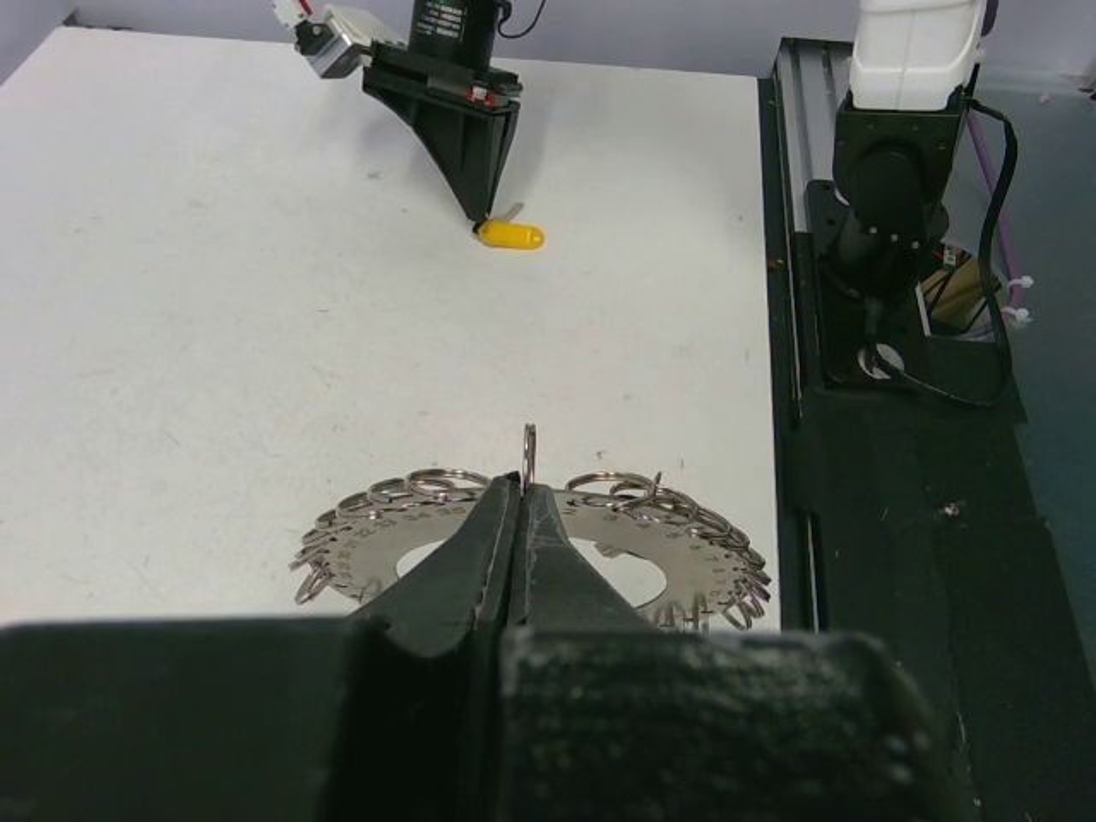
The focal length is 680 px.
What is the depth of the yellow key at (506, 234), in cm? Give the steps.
Actual span ≈ 5.0 cm
Opposite edges: (476, 231), (542, 238)
Span in pixels = √((542 - 476)² + (238 - 231)²) = 66 px
Depth = focal length × actual span / span in pixels = 680 × 5.0 / 66 = 51.5 cm
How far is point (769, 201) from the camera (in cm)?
53.7
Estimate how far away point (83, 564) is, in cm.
38.0
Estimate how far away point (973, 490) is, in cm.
40.1
